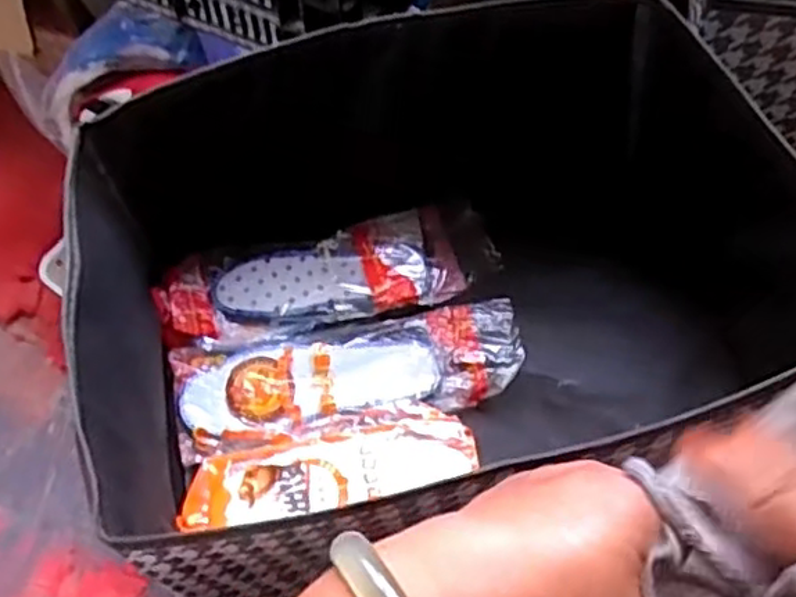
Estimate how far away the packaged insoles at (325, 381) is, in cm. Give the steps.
Opposite edges: (177, 412), (522, 344)
Actual size ≈ 26.0 cm
Size in pixels = √((522 - 177)² + (412 - 344)²) = 352 px
Focal length ≈ 840 px
Distance = focal length · actual size / size in pixels = 840 · 26.0 / 352 = 62.0 cm
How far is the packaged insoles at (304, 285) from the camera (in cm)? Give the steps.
Opposite edges: (159, 318), (495, 246)
Actual size ≈ 27.2 cm
Size in pixels = √((495 - 159)² + (318 - 246)²) = 344 px
Distance = focal length · actual size / size in pixels = 840 · 27.2 / 344 = 66.4 cm
